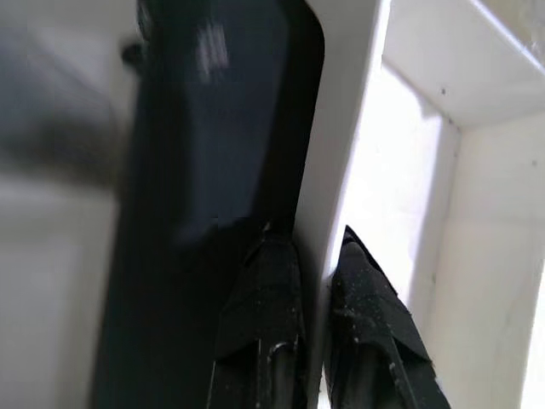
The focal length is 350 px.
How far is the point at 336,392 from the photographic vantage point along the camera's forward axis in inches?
2.63

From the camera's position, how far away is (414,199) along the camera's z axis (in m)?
0.19

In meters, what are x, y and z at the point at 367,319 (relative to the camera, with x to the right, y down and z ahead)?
(0.017, 0.021, 0.062)

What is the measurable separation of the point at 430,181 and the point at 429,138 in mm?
24

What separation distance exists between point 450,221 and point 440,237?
0.01 metres

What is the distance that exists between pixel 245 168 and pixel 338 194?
3.3 centimetres

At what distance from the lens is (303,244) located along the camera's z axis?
8.9 centimetres

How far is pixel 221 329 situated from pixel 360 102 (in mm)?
56

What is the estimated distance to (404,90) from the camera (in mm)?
181

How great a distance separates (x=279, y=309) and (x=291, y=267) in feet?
0.04

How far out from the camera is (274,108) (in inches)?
4.07

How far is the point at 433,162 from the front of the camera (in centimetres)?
19.6

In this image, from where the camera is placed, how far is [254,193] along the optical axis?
0.10 meters

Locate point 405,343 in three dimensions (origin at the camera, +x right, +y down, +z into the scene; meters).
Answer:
(0.023, 0.025, 0.061)

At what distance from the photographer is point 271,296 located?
65mm

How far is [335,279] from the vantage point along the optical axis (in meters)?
0.07

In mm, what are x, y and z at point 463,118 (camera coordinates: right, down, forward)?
(109, -48, 200)
